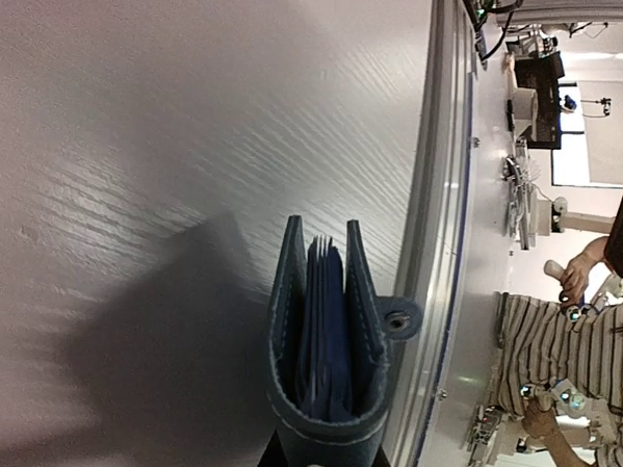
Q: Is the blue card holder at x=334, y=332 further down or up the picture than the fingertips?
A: Up.
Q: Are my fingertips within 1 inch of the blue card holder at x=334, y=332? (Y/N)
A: N.
